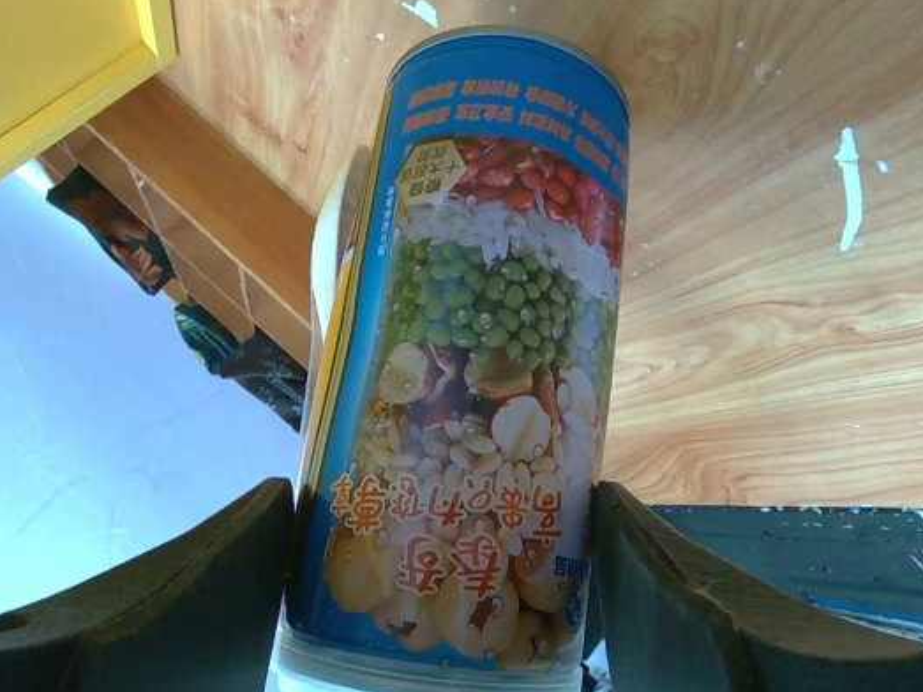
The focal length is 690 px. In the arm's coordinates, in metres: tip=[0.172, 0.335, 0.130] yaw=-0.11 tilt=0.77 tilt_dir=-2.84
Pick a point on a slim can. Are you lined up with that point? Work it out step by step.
Slim can: at (436, 592)
Where the gripper would land, going straight down: (733, 193)
Offset right in the picture: about 0.016 m (as if seen from straight overhead; perspective puts the point's pixel left of the landing spot)
Offset up in the picture: about 0.022 m (as if seen from straight overhead; perspective puts the point's pixel below the landing spot)
Picture right, in the arm's axes = (cos(yaw), sin(yaw)) = (cos(-0.11), sin(-0.11)) = (0.994, -0.110)
Picture up, in the arm's axes = (-sin(yaw), cos(yaw)) = (0.110, 0.994)
Move = offset right * picture right + offset up * picture up = 0.016 * (0.994, -0.110) + 0.022 * (0.110, 0.994) = (0.018, 0.020) m
Goal = tip + move = (0.172, 0.335) + (0.018, 0.020) = (0.190, 0.355) m
Distance to move = sqrt(0.018^2 + 0.020^2) = 0.027 m
Lined up (within 0.02 m)? 0.027 >= 0.02, so no
